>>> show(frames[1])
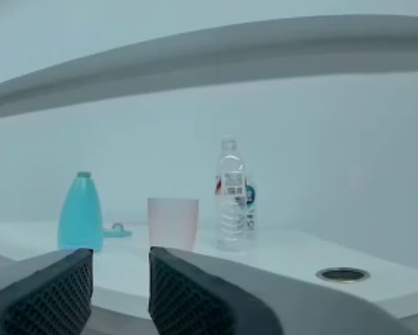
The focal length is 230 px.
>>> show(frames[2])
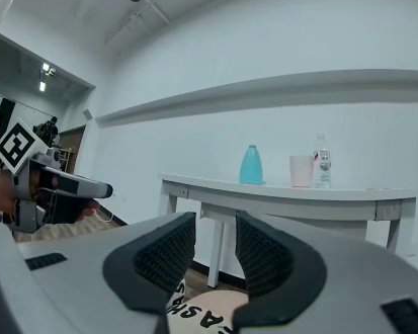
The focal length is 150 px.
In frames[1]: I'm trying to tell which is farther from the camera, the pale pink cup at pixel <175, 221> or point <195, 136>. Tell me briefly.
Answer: Point <195, 136> is further away.
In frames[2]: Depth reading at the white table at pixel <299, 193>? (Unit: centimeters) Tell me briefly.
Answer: Depth: 33.8 cm.
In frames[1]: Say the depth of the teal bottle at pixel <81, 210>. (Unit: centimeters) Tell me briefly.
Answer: Somewhere near 34.2 cm.
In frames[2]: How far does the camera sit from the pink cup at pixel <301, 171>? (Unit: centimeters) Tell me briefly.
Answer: About 42.9 cm.
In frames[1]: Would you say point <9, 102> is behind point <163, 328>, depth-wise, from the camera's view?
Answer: Yes
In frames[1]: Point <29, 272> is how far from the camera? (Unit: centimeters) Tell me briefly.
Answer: Looks like 6.5 cm.
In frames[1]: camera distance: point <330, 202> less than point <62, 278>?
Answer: No
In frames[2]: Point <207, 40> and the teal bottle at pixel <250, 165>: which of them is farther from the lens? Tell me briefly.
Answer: That's point <207, 40>.
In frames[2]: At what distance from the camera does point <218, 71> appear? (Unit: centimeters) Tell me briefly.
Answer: Somewhere near 112.7 cm.
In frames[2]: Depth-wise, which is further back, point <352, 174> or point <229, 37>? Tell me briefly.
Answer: Point <229, 37> is deeper.
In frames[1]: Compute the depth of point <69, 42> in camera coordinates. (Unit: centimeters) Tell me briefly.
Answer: Depth: 86.5 cm.
